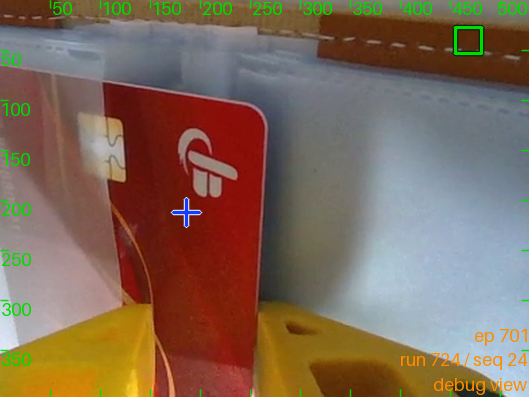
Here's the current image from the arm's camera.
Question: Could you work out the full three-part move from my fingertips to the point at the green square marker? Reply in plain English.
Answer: The hand-frame displacement from the fingertips to the point at the green square marker is 3.2 centimetres right, 5.4 centimetres up and 0.5 centimetres back.

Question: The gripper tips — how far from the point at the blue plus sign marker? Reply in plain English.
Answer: Distance from the fingertips to the point at the blue plus sign marker: 2.6 centimetres.

